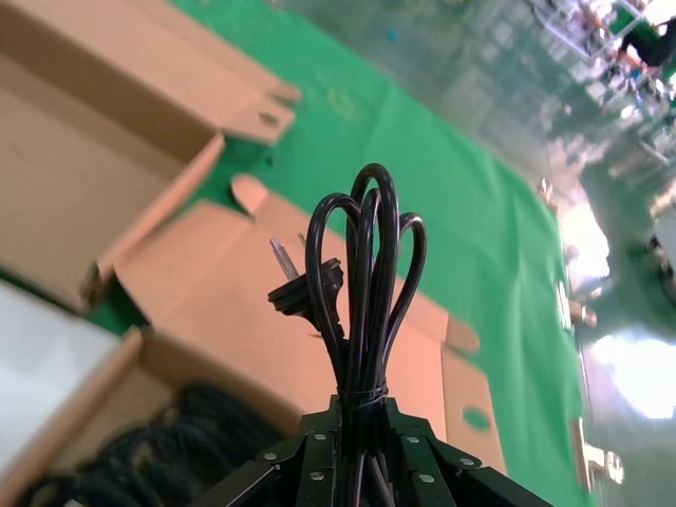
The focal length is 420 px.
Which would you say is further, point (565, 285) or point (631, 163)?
point (631, 163)

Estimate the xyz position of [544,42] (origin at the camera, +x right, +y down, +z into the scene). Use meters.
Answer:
(2.305, -2.410, 4.622)

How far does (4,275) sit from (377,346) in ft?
0.888

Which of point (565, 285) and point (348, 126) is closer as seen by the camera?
point (348, 126)

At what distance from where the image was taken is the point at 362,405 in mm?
133

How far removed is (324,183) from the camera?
19.10 inches

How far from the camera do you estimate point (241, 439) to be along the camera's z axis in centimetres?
25.6

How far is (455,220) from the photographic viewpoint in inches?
22.81

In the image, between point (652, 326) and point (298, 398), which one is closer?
point (298, 398)

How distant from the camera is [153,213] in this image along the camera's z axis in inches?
11.41

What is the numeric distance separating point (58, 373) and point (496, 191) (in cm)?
63.5

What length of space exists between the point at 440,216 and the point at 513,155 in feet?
7.907

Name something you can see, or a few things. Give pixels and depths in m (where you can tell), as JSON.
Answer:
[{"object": "open cardboard box", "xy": [107, 417], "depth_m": 0.254}, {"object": "bundled black power cord", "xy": [364, 286]}, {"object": "green bench cover", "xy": [423, 148], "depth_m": 0.640}]

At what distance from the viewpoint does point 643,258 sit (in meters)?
2.955

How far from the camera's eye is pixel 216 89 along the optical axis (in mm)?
436

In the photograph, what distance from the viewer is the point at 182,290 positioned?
284mm

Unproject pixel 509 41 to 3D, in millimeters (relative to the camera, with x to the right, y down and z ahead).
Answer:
(1642, -2081, 3976)

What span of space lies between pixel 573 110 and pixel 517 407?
4271mm
